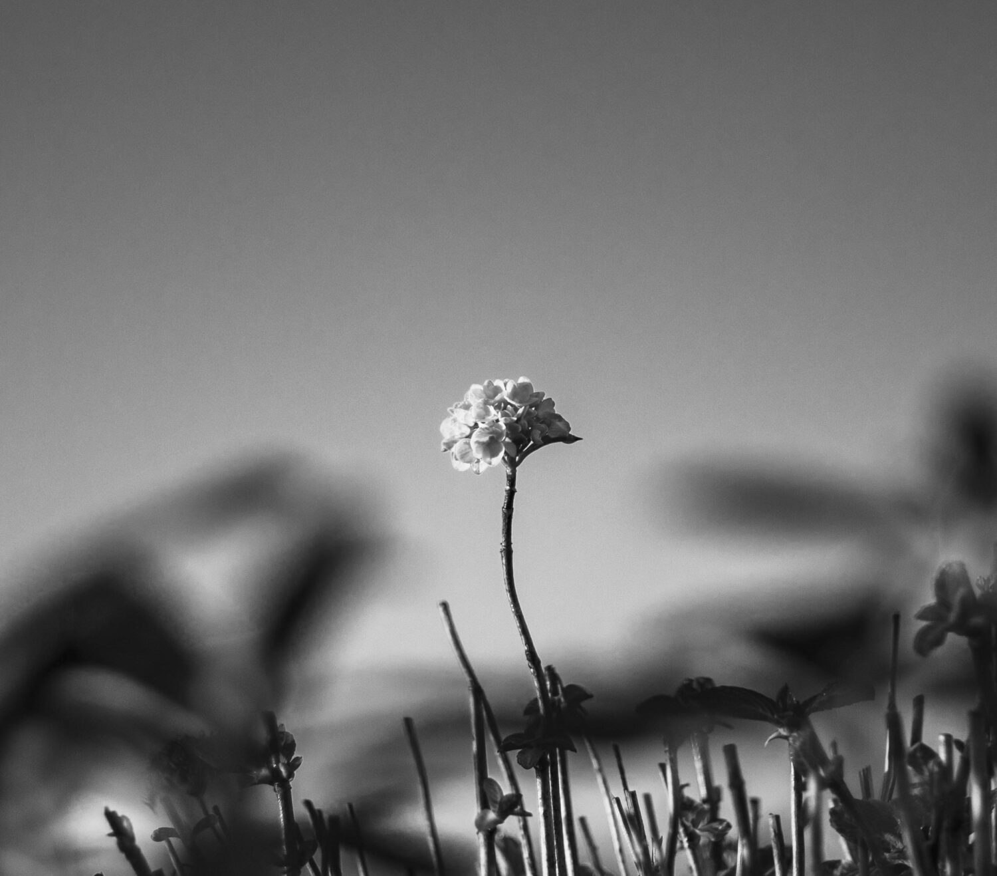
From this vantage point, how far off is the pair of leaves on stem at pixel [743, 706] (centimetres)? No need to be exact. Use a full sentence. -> The pair of leaves on stem at pixel [743, 706] appears at a camera distance of 77 cm.
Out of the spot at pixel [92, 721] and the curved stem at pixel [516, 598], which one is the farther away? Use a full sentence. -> Of the spot at pixel [92, 721] and the curved stem at pixel [516, 598], the one with the larger depth is the curved stem at pixel [516, 598].
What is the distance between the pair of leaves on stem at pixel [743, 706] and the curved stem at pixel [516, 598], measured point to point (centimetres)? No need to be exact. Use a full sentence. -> Going straight from the pair of leaves on stem at pixel [743, 706] to the curved stem at pixel [516, 598] covers 12 cm.
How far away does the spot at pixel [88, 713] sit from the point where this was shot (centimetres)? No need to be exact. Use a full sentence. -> The estimated depth of the spot at pixel [88, 713] from the camera is 58 cm.
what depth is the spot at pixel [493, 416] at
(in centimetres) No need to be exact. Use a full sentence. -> The spot at pixel [493, 416] has a depth from the camera of 88 cm.
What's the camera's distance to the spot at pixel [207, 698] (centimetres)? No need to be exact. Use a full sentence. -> Measured from the camera, the spot at pixel [207, 698] is 57 cm away.
